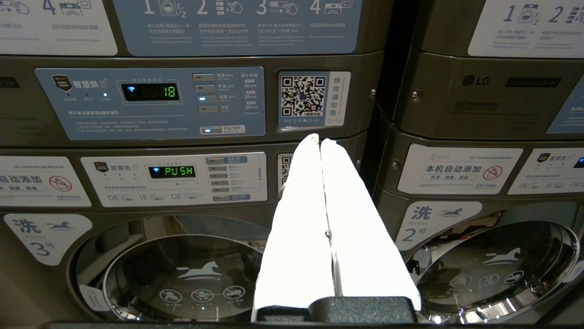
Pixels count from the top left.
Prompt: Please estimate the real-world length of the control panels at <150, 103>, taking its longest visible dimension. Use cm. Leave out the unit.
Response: 27.9

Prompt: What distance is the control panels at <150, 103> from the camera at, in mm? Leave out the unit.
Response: 393

